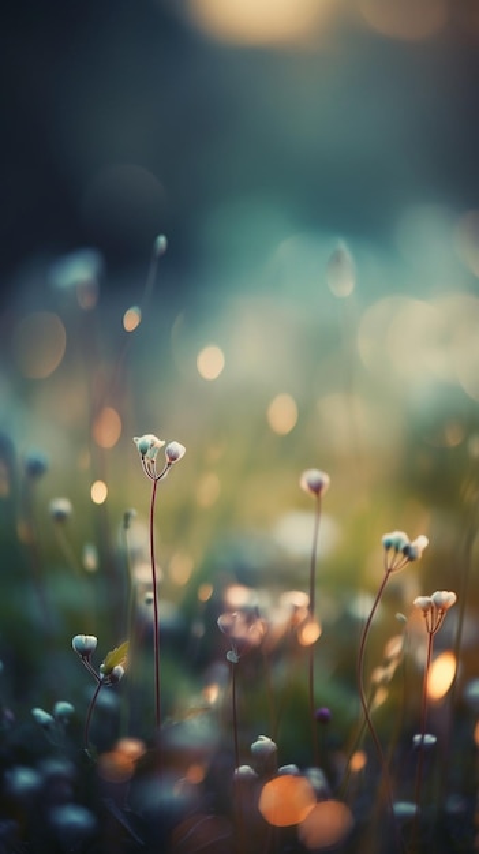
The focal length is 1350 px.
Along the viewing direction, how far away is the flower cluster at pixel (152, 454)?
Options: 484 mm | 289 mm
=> 289 mm
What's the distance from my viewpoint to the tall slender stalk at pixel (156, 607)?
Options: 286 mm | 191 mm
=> 286 mm
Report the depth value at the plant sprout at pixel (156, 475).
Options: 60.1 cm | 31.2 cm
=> 31.2 cm
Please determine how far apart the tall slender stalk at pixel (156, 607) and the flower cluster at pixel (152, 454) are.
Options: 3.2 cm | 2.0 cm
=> 3.2 cm
